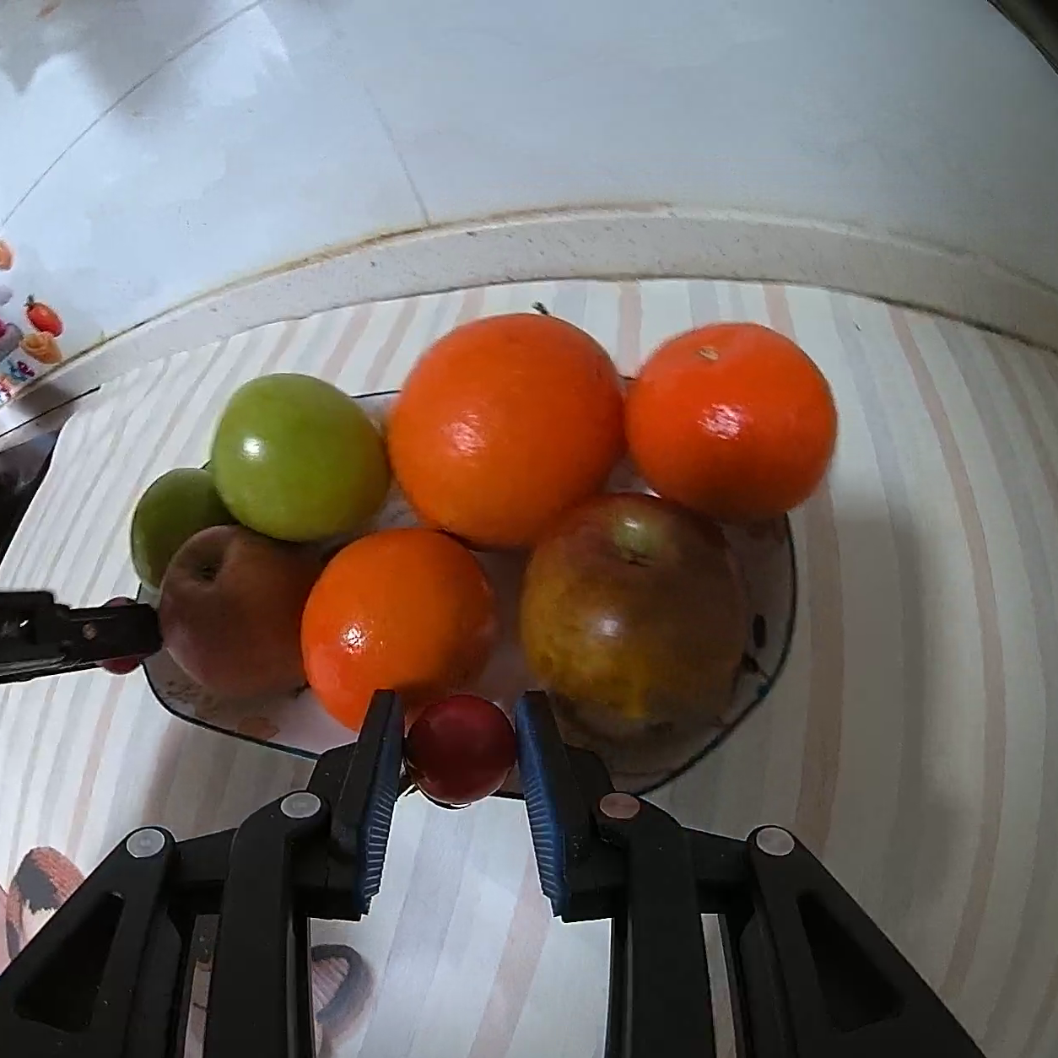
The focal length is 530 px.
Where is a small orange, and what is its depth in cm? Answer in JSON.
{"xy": [398, 611], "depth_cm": 13.0}
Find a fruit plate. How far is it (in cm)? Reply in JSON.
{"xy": [641, 756], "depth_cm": 12.4}
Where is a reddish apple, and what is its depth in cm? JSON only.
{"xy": [234, 588], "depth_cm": 14.8}
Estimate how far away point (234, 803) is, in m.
0.185
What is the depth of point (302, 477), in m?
0.147
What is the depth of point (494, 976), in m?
0.130
